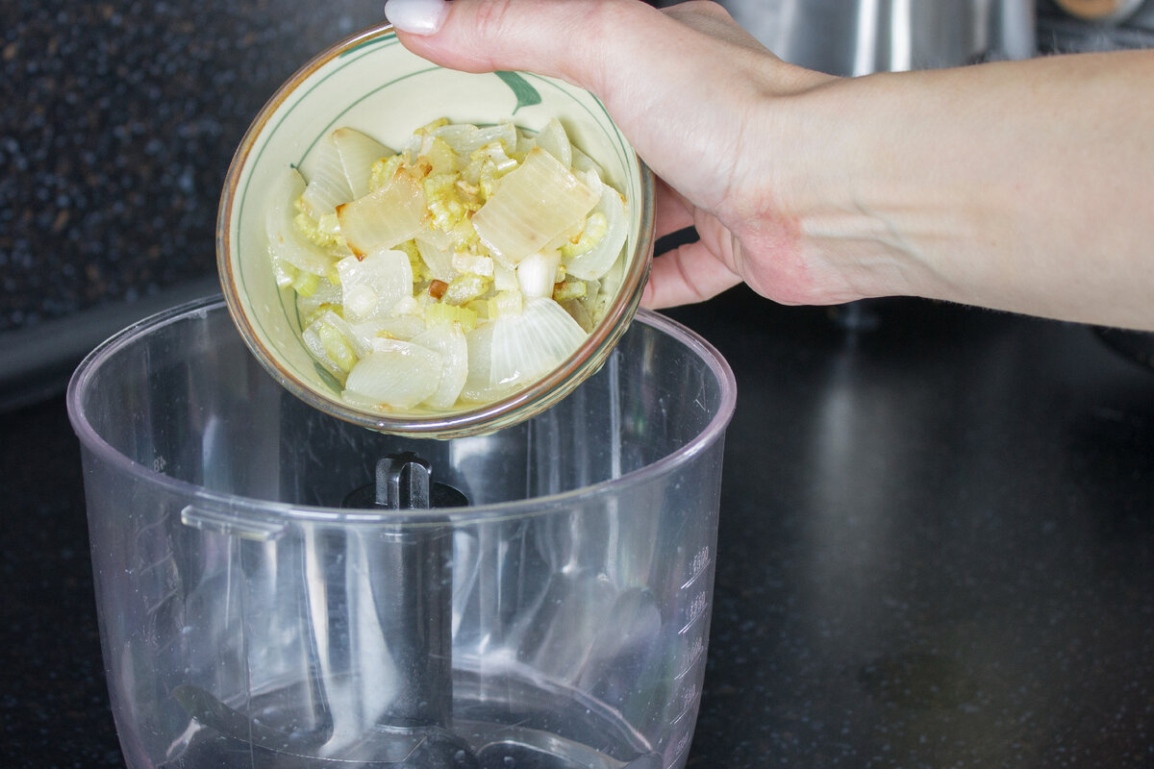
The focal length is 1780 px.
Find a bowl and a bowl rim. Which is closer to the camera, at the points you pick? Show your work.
Bowl: at (390, 117), depth ≈ 53.9 cm
Bowl rim: at (357, 515), depth ≈ 42.6 cm
Comparison: 42.6 < 53.9
Answer: bowl rim
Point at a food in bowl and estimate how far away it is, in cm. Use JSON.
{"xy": [445, 260], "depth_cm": 53.7}
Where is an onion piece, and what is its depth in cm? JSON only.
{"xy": [532, 207], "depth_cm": 51.4}
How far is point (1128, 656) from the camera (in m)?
0.596
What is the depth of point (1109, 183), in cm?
45.2
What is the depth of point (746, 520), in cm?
67.4
